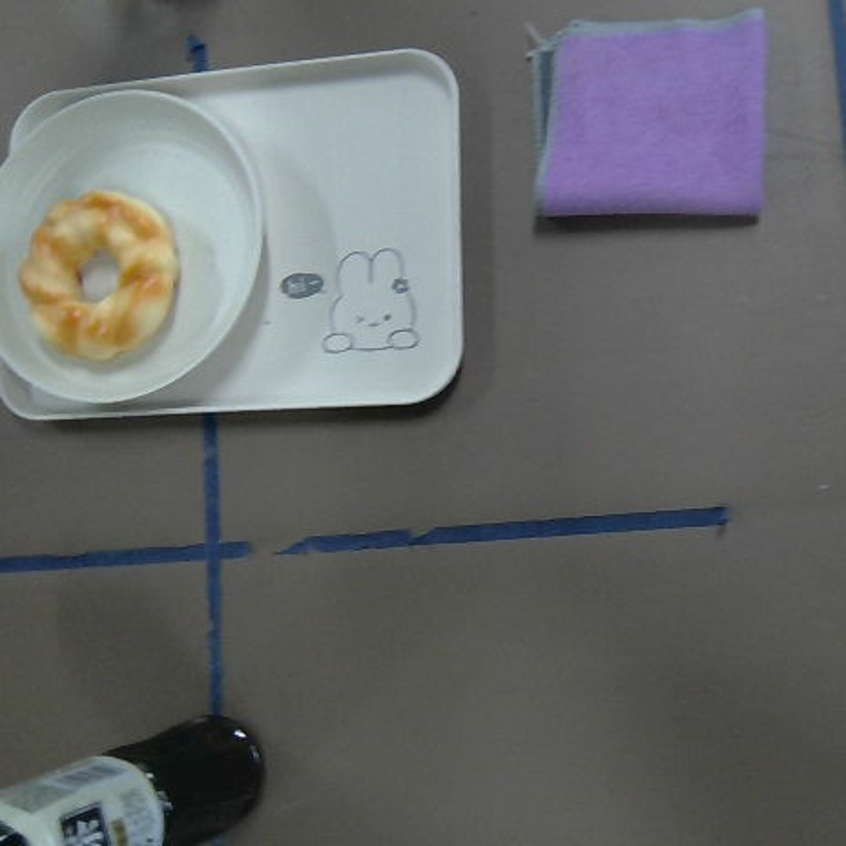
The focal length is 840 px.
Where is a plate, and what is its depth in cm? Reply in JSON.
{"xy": [150, 146], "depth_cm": 54.3}
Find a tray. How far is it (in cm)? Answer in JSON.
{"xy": [352, 319], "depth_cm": 51.3}
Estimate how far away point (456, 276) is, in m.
0.503
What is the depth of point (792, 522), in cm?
45.6
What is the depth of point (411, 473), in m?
0.497
